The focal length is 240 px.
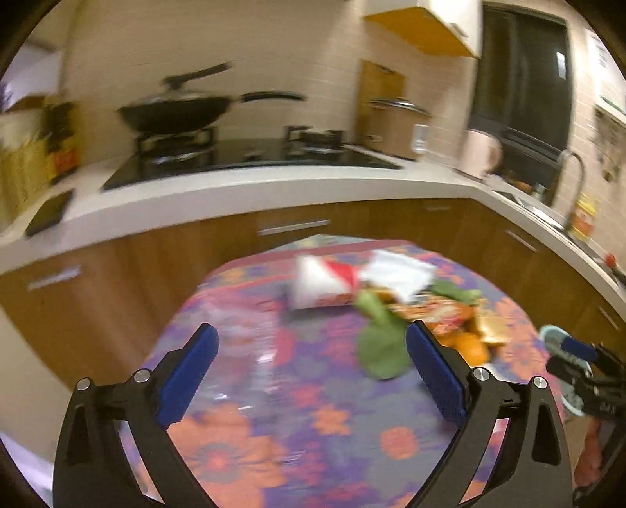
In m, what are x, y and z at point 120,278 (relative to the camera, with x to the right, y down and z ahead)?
(-0.328, 0.034, 0.312)

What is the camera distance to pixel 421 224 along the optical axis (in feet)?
2.27

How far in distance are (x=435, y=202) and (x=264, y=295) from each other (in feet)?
2.01

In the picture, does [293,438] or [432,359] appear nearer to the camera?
[432,359]

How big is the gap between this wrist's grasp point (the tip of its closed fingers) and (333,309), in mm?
183

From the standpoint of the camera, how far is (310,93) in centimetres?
83.5

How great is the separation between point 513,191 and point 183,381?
1.52 m

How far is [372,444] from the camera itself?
16.7 cm

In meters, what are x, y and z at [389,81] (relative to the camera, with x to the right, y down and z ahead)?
(0.384, -0.897, 0.929)

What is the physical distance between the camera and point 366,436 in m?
0.17

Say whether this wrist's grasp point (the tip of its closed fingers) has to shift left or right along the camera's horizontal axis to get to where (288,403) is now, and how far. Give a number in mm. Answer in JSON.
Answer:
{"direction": "left", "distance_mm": 23}

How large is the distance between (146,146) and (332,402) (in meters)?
0.67

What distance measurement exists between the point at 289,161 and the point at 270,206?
12.6 centimetres

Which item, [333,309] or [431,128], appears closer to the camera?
[333,309]

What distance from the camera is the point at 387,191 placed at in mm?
517

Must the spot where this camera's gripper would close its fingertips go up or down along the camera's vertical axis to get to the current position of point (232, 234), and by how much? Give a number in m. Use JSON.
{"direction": "up", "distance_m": 0.075}

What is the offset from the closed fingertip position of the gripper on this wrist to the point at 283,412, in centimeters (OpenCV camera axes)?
(-2.8, 10.9, 6.0)

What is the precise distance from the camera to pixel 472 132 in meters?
0.82

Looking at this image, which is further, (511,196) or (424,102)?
(424,102)

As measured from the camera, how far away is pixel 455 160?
1192 mm

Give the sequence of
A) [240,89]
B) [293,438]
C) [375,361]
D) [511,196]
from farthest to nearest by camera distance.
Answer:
[511,196] > [240,89] > [375,361] > [293,438]

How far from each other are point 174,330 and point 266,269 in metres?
0.16

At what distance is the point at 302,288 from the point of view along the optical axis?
262mm

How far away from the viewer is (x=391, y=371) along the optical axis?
0.23 meters

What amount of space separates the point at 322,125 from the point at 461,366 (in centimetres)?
107.7

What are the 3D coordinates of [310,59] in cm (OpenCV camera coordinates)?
(-1.2, -81.6, 73.5)

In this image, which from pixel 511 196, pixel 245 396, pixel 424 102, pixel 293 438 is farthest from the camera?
pixel 424 102
